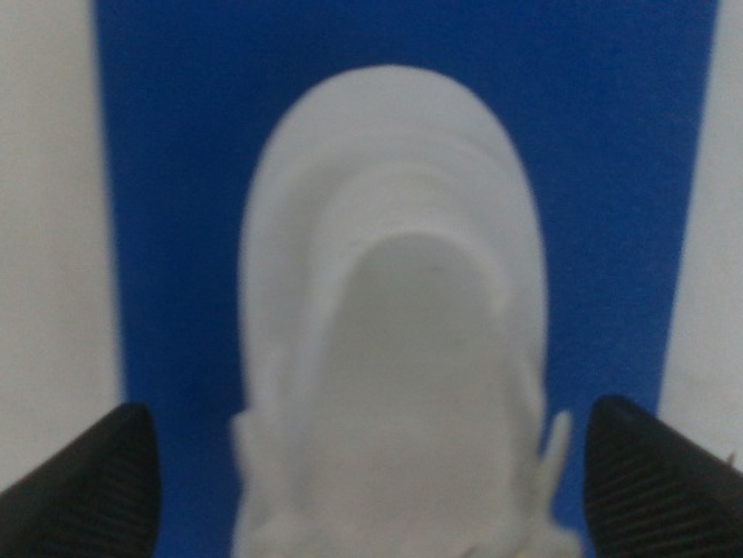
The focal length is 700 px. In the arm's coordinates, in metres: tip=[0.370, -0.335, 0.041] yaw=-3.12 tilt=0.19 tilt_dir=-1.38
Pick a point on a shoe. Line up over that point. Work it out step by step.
Shoe: at (393, 312)
Spot straight below the gripper: (375, 409)
Offset right in the picture ≈ 0.004 m
Offset up in the picture ≈ 0.020 m
Picture right, in the arm's axes = (cos(yaw), sin(yaw)) = (cos(-3.12), sin(-3.12)) = (-1.000, -0.022)
Picture up, in the arm's axes = (-sin(yaw), cos(yaw)) = (0.022, -1.000)
Move = offset right × picture right + offset up × picture up = 0.004 × (-1.000, -0.022) + 0.020 × (0.022, -1.000) = (-0.004, -0.020) m
Target = tip + move = (0.370, -0.335) + (-0.004, -0.020) = (0.366, -0.355) m
Distance to move = √((-0.004)² + (-0.020)²) = 0.02040 m
Lined up before the move (within 0.02 m)? 0.02040 ≥ 0.02, so no
